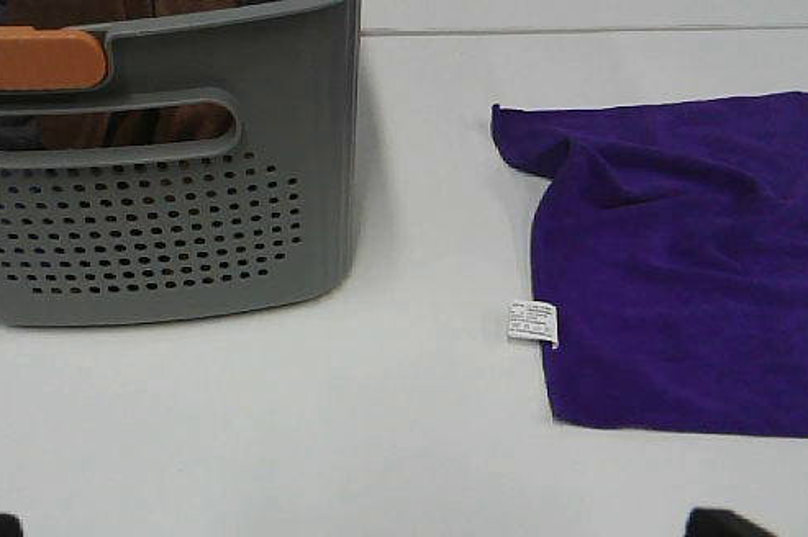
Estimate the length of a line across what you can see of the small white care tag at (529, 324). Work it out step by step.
Real size ≈ 2.7 cm
Edges: (508, 324), (556, 324)
Size in the image = 556 - 508 = 48 px
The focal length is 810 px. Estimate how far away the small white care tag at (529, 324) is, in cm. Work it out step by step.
Distance = focal length × real size / size in the image = 810 × 2.7 / 48 = 45.6 cm
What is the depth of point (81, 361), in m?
0.462
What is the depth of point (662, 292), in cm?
49.3
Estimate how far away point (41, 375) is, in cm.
45.5
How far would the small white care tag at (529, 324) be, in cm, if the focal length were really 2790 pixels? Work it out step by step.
Distance = focal length × real size / size in the image = 2790 × 2.7 / 48 = 156.9 cm
